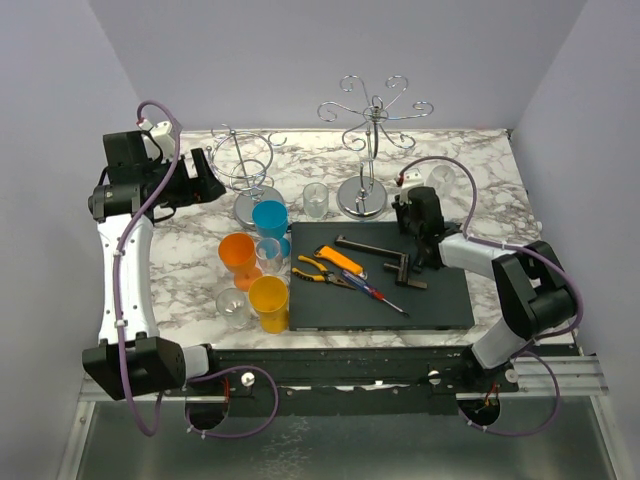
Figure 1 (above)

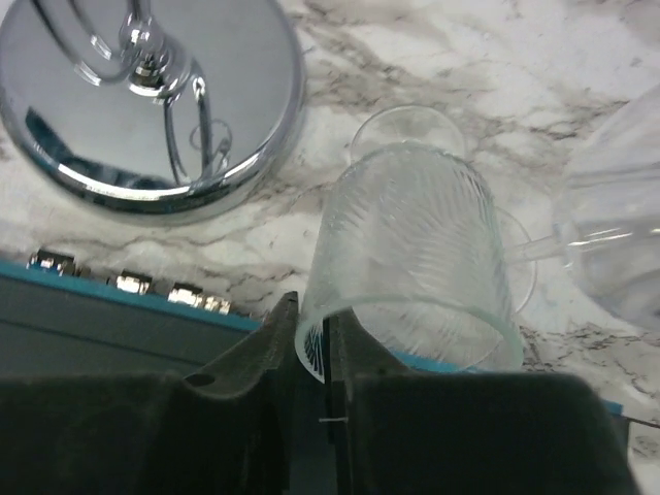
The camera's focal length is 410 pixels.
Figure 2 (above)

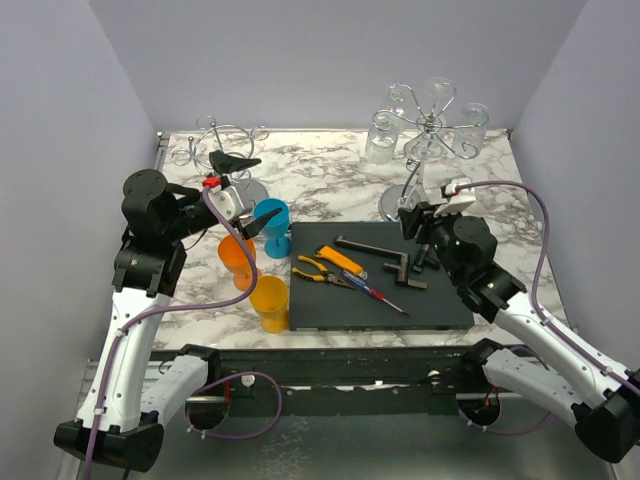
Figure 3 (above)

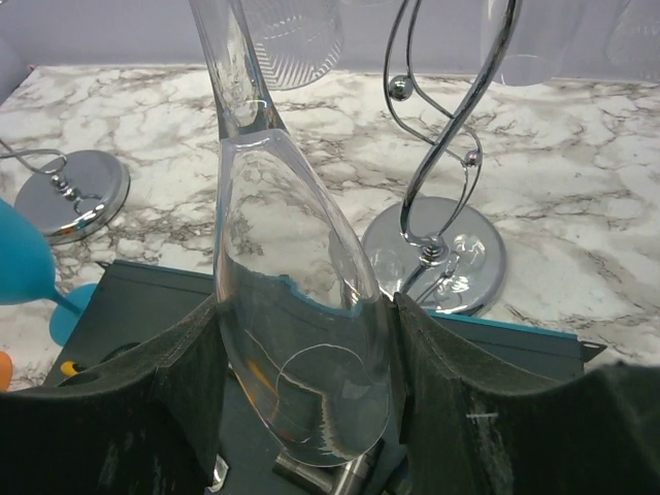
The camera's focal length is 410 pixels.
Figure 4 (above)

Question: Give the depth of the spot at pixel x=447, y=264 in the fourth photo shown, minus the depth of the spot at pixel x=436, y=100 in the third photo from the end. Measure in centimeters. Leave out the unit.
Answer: 16.1

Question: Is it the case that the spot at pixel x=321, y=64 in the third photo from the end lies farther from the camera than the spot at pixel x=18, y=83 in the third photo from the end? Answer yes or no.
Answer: Yes.

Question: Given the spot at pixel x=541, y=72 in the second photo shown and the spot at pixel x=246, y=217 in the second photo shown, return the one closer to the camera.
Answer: spot at pixel x=246, y=217 in the second photo shown

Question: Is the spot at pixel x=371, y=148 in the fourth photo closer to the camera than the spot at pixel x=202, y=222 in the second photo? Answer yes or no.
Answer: No.

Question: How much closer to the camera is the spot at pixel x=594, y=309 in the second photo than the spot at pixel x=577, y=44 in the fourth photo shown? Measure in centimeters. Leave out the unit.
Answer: 28.3

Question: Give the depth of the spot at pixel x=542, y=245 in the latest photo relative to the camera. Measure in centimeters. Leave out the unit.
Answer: 41.4

